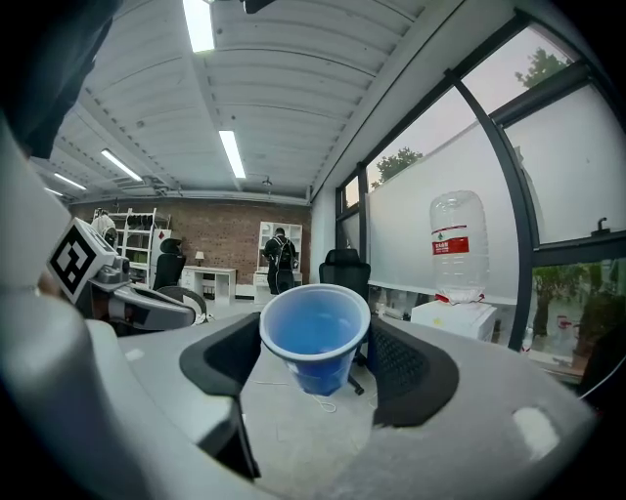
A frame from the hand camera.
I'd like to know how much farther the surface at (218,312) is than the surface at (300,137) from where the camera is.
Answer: 32 cm
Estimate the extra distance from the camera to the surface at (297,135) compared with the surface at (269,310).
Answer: 174 cm
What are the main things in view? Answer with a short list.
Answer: Cup, water bottle, office chairs, desk, shelves, windows, ceiling lights
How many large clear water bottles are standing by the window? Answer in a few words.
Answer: One water bottle
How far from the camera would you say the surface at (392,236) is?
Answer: 148 cm
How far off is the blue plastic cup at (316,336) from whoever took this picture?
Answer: 11 cm
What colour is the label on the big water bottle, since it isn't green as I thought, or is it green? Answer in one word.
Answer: Red
